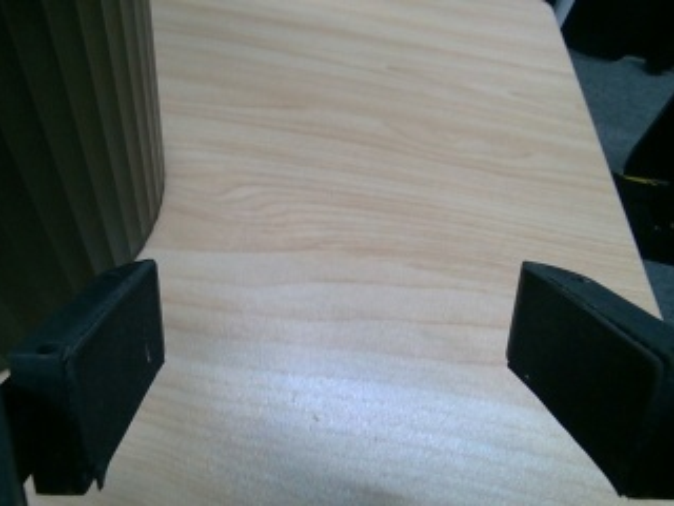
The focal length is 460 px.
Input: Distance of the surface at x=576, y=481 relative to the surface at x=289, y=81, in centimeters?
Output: 22.6 centimeters
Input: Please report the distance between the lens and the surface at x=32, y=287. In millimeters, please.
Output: 121 millimeters
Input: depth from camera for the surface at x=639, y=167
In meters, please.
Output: 1.186 meters
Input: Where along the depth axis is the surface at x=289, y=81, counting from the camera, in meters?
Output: 0.259 meters
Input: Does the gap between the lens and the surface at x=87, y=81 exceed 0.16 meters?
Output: No
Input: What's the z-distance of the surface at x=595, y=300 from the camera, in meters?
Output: 0.077 meters
